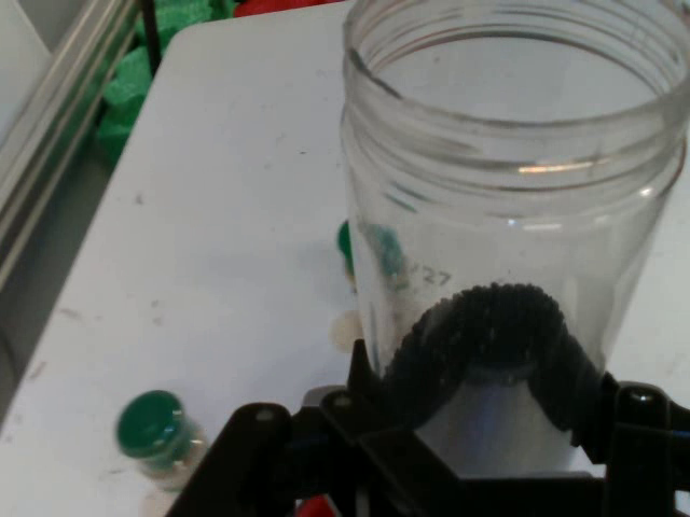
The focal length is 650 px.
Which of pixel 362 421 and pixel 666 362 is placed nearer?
pixel 362 421

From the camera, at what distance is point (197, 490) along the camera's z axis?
106mm

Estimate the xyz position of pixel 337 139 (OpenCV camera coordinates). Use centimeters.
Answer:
(-0.7, -11.1, 60.3)

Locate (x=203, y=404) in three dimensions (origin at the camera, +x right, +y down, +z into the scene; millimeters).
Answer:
(-98, 101, 453)

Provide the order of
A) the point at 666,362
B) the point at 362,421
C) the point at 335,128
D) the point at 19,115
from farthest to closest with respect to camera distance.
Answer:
the point at 19,115 > the point at 335,128 > the point at 666,362 > the point at 362,421

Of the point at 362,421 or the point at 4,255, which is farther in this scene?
the point at 4,255

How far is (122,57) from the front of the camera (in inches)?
35.30

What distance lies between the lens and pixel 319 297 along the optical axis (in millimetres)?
491

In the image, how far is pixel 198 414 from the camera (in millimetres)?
448

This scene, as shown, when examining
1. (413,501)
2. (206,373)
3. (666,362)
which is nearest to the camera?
(413,501)

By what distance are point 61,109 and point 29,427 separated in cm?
44.0

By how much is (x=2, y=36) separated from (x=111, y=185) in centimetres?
29.9

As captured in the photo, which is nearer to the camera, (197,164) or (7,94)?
(197,164)

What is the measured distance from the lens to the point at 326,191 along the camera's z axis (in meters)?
0.563

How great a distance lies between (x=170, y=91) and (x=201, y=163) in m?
0.137

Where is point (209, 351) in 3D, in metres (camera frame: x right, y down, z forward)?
(-0.100, 0.068, 0.480)

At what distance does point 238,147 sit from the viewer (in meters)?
0.626

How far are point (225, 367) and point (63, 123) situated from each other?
0.453 m

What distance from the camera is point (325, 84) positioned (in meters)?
0.663

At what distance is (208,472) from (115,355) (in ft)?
1.351

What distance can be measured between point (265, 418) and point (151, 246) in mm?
459

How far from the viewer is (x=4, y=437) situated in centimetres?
46.5

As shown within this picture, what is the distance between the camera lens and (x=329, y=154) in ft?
1.948
